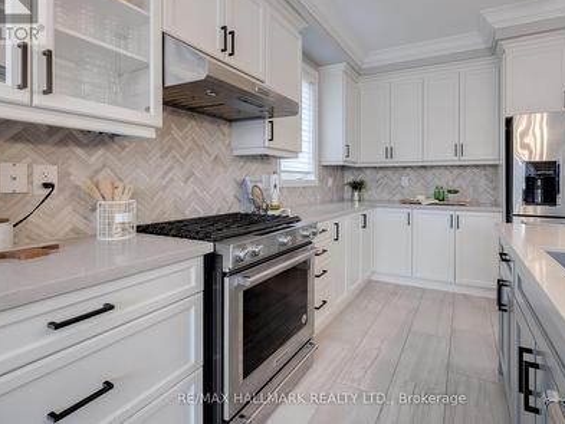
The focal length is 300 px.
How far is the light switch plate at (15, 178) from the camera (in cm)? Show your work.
Endpoints: (13, 162), (13, 193)
Physical size: about 12.2 cm
Size in the image = 193 - 162 = 31 px
Distance from the camera = focal length * physical size / size in the image = 300 * 12.2 / 31 = 118.1 cm
